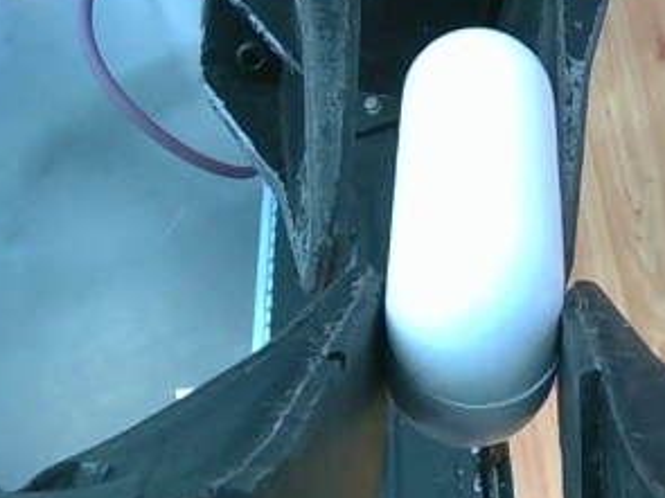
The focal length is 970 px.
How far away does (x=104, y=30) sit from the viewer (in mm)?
811

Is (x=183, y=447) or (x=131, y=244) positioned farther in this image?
(x=131, y=244)

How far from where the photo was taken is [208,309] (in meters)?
0.584

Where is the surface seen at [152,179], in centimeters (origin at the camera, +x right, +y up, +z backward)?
(-11.7, 4.8, -67.7)

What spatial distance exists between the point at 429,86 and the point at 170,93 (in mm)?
599

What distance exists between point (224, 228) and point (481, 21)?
1.371 feet

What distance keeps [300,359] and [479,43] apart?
0.058m

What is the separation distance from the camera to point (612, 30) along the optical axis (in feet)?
1.708

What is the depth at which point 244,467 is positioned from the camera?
0.267 ft

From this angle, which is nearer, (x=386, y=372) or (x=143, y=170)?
(x=386, y=372)

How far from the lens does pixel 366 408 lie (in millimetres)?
123

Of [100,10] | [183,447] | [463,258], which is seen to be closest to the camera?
[183,447]

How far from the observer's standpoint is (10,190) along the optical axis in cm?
76.6

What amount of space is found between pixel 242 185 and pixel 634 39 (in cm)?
25.9

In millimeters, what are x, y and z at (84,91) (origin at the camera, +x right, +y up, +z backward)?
(-185, 122, -779)

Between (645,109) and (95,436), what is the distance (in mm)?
356

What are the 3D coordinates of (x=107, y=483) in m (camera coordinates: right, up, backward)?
(-0.016, -0.017, -0.077)

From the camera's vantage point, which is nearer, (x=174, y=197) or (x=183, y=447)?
(x=183, y=447)

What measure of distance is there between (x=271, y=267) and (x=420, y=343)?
17.84 inches

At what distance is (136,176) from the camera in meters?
0.690

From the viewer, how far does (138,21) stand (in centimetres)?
79.2

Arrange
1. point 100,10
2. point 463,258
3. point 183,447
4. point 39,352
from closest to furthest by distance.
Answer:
1. point 183,447
2. point 463,258
3. point 39,352
4. point 100,10

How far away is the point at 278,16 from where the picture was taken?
0.634ft
